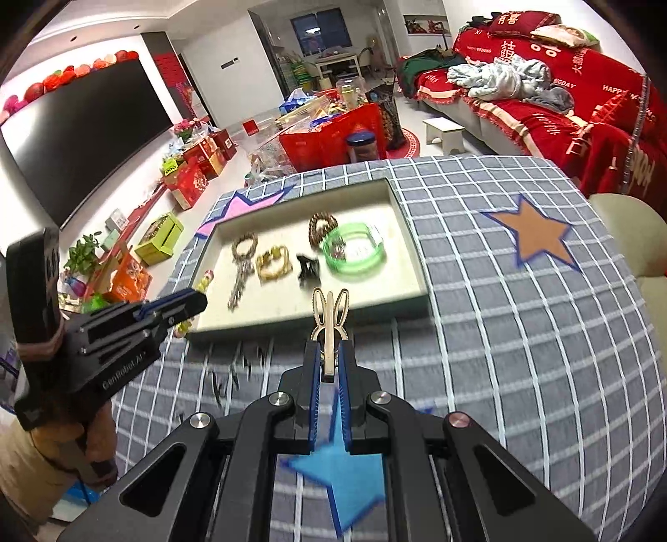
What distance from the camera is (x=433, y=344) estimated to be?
21.6cm

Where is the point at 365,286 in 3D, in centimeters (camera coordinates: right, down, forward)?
(4.2, 0.2, 27.5)

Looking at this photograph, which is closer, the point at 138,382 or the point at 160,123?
the point at 138,382

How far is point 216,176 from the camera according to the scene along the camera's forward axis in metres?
2.285

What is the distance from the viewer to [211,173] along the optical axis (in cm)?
225.0

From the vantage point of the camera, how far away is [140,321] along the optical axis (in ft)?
0.465

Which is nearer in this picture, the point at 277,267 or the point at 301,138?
the point at 277,267

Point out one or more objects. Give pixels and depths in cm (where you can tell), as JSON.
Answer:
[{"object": "soft grey checked cloth", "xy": [479, 292], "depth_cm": 23.2}, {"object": "thin metallic hair clip", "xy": [330, 320], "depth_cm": 14.0}, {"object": "clear green plastic bangle", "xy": [353, 252]}]

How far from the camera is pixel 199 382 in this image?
25.6 cm

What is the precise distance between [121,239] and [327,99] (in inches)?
64.37

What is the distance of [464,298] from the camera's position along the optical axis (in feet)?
0.767

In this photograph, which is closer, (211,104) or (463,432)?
(463,432)

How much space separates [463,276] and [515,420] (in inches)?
6.28

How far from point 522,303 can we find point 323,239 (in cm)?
24.8

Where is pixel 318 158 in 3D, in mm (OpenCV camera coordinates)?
(-26, -392, 726)

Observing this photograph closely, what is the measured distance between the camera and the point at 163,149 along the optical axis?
212.7 centimetres

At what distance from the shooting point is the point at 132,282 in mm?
1290

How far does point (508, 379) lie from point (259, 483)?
0.724 feet
